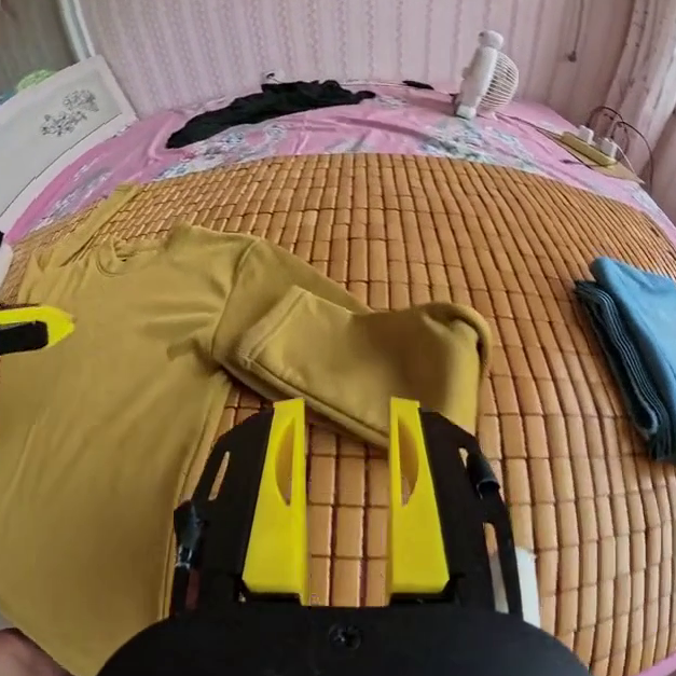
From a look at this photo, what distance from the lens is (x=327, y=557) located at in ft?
0.603

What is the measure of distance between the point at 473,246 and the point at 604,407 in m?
0.256

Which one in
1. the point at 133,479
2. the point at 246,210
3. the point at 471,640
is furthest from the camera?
the point at 246,210

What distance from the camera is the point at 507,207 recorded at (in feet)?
1.443

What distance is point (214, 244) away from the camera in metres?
0.411

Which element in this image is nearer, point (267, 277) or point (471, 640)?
point (471, 640)

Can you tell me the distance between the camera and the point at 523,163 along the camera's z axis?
572 millimetres

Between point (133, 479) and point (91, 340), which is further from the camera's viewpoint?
point (91, 340)

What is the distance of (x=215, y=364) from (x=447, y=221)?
36.3 centimetres

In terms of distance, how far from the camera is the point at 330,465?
22.7 cm

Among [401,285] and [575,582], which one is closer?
[575,582]

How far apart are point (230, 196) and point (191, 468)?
1.490ft

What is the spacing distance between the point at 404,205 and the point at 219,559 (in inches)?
18.71

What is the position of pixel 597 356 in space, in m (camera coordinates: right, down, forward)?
(0.299, 0.005, 0.271)

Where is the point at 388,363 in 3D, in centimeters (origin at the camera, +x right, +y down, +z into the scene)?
(4.5, 2.2, 26.4)

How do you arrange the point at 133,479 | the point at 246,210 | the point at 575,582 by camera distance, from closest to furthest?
1. the point at 575,582
2. the point at 133,479
3. the point at 246,210

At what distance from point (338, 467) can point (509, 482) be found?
14.7 cm

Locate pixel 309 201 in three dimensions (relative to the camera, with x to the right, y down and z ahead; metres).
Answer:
(-0.044, -0.216, 0.457)

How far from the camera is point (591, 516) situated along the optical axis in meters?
0.176

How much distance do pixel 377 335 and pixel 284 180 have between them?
0.389 meters

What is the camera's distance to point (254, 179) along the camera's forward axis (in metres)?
0.525

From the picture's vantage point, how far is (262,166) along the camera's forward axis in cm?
56.0

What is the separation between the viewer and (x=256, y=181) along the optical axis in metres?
0.519
